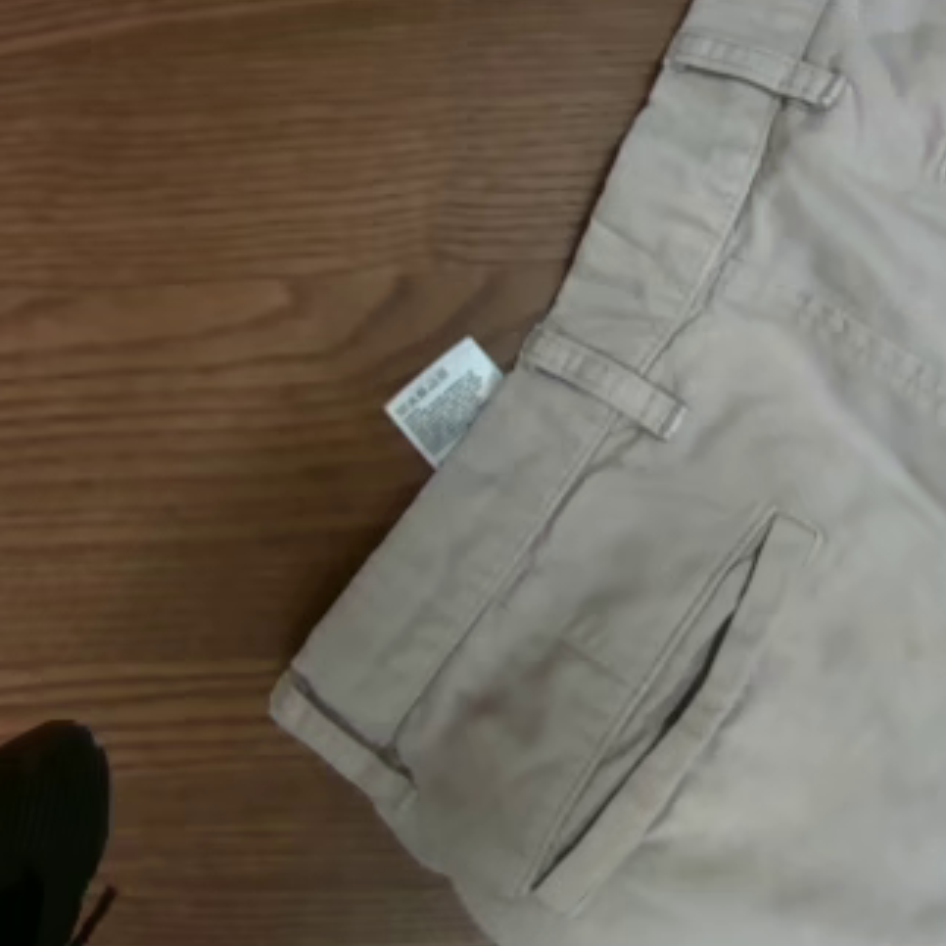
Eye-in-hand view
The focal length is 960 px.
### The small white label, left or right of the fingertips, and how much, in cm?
4.2 cm left

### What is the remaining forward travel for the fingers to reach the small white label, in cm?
21.3 cm

